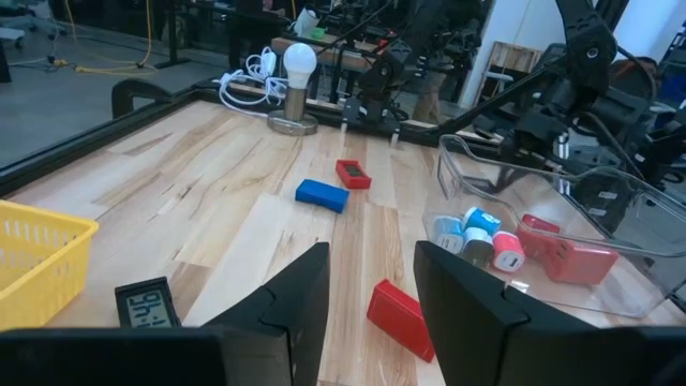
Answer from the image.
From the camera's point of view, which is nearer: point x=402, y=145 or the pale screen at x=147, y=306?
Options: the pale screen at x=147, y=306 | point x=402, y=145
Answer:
the pale screen at x=147, y=306
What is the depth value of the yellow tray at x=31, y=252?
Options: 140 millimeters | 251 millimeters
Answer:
251 millimeters
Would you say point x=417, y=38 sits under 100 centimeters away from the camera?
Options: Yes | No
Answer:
Yes
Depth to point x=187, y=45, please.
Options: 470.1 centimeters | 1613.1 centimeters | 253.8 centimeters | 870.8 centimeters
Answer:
470.1 centimeters
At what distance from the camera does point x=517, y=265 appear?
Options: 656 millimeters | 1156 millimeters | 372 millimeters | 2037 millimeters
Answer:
372 millimeters
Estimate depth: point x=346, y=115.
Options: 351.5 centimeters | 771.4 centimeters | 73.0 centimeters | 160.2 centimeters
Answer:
73.0 centimeters
